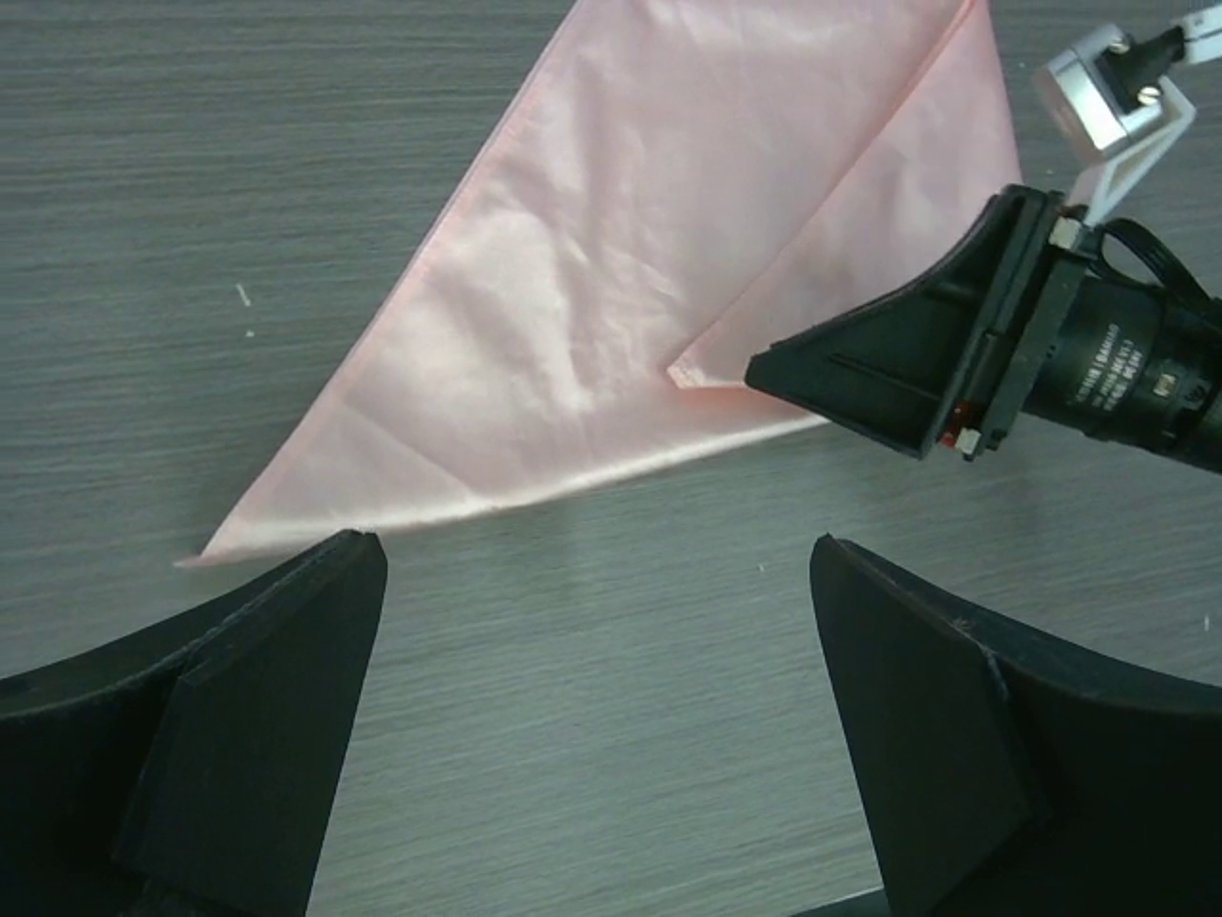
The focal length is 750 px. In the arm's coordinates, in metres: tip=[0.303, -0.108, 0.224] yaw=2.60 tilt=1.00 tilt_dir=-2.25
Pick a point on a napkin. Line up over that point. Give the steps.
Napkin: at (631, 289)
Where the gripper would land: (507, 547)
Offset right in the picture ≈ 0.059 m
Offset up in the picture ≈ 0.127 m
Picture right, in the arm's axes = (cos(yaw), sin(yaw)) = (cos(2.60), sin(2.60)) = (-0.857, 0.516)
Picture up, in the arm's axes = (-sin(yaw), cos(yaw)) = (-0.516, -0.857)
Move = offset right * picture right + offset up * picture up = 0.059 * (-0.857, 0.516) + 0.127 * (-0.516, -0.857) = (-0.116, -0.078) m
New position = tip + move = (0.303, -0.108) + (-0.116, -0.078) = (0.187, -0.186) m
Length of the move = sqrt((-0.116)^2 + (-0.078)^2) = 0.140 m
Lined up before moving (within 0.02 m)? 0.140 >= 0.02, so no
